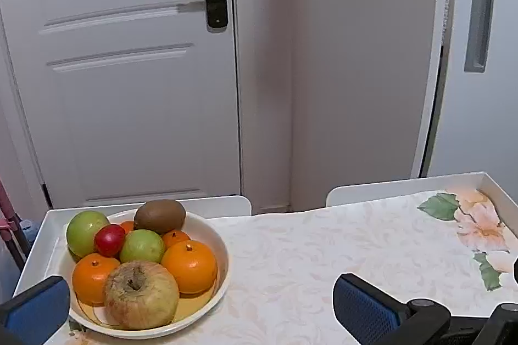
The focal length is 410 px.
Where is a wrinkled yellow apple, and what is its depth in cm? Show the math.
Pixel: (140, 295)
Edges: (104, 295), (179, 295)
Apparent size = 179 - 104 = 75 px
True size ~ 7.0 cm
Distance = focal length * true size / apparent size = 410 * 7.0 / 75 = 38.3 cm
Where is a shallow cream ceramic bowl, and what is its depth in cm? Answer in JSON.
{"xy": [218, 245], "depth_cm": 46.6}
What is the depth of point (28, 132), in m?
1.378
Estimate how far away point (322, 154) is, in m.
1.111
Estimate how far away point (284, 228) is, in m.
0.517
